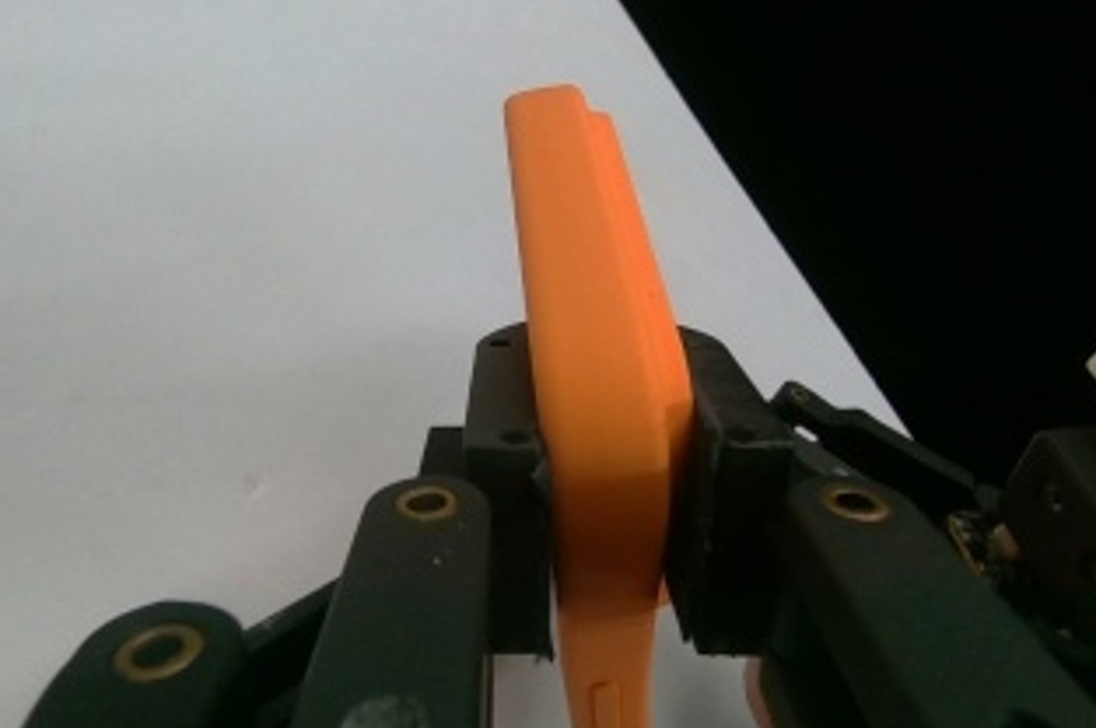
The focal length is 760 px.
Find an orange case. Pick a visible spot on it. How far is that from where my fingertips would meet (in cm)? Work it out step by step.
Where the fingertips would meet: at (582, 391), depth ≈ 11.2 cm
Orange case: at (611, 369), depth ≈ 8.5 cm
Forward = object depth - fingertip depth = 8.5 - 11.2 = -2.7 cm
Right of the fingertips ≈ 0.1 cm
Down from the fingertips ≈ -0.3 cm
Distance = √(forward² + right² + down²) = √((-2.7)² + 0.1² + (-0.3)²) = 2.7 cm
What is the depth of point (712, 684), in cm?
28.7
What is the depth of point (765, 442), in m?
0.077
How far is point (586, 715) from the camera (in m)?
0.112
